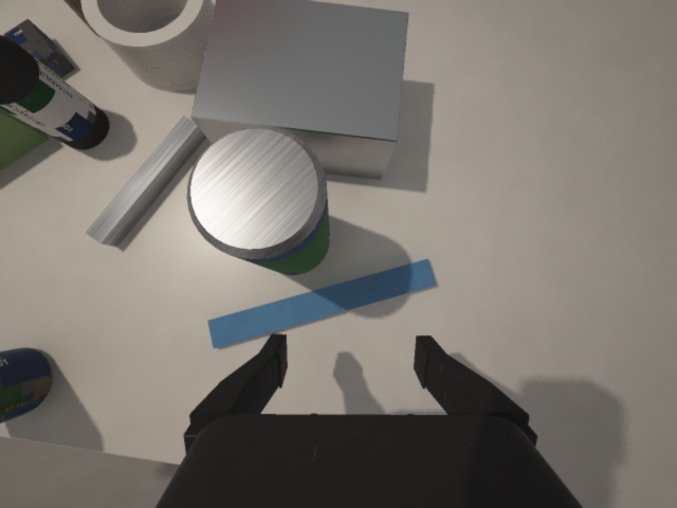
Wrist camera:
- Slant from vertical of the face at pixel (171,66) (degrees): 0
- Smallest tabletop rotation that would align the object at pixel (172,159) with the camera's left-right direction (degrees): 56
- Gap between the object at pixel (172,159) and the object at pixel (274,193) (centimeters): 9.4
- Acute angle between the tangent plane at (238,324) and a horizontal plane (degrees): 0
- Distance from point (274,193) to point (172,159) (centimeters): 17.4
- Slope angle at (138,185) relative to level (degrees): 0
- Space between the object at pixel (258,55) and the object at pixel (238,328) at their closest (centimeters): 8.3
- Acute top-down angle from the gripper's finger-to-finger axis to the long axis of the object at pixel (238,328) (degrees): 16
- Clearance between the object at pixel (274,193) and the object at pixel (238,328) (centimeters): 1.7
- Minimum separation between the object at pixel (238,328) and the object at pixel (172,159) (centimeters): 10.9
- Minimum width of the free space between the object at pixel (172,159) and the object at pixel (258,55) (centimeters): 2.3
